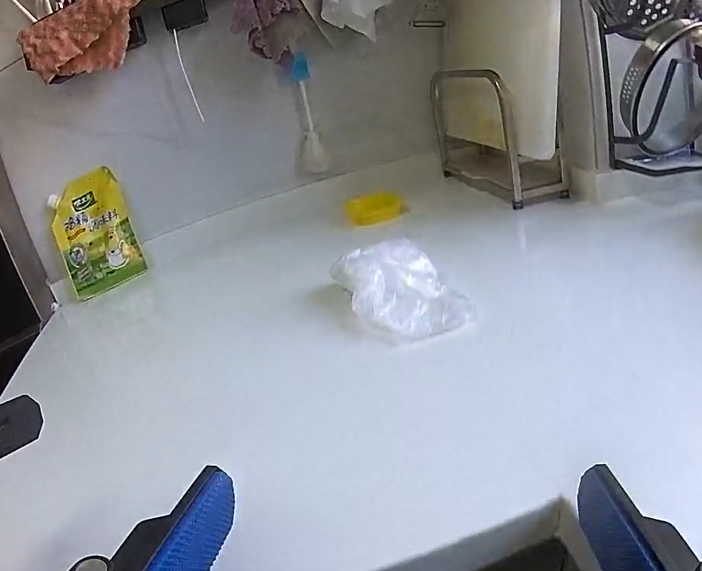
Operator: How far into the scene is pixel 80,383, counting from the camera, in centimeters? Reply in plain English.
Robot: Pixel 80,383 sits 41.7cm from the camera.
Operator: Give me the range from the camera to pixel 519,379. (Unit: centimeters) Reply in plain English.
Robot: In camera coordinates, pixel 519,379 has a depth of 27.5cm.
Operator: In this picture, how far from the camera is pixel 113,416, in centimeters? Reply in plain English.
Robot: Relative to the camera, pixel 113,416 sits at a depth of 34.9cm.
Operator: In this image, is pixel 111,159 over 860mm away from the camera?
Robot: No
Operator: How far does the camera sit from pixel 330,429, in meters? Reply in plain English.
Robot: From the viewpoint of this photo, pixel 330,429 is 0.277m away.
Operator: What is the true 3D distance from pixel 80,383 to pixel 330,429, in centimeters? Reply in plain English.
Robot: distance from pixel 80,383 to pixel 330,429 is roughly 29.9cm
